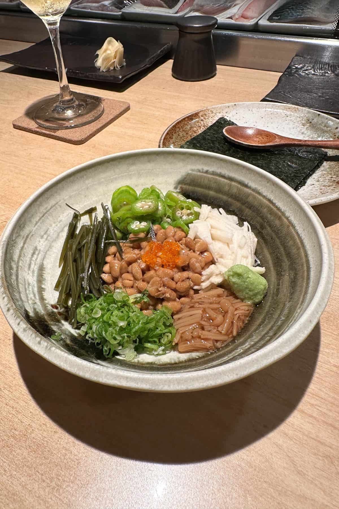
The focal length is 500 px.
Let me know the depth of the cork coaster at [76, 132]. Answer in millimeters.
Approximately 481 millimeters
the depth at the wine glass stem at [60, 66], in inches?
Approximately 19.2 inches
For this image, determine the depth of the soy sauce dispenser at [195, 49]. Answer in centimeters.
Approximately 54.6 centimeters
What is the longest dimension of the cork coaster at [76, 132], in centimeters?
Approximately 11.5 centimeters
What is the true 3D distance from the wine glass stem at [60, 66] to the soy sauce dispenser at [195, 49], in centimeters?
Approximately 15.3 centimeters
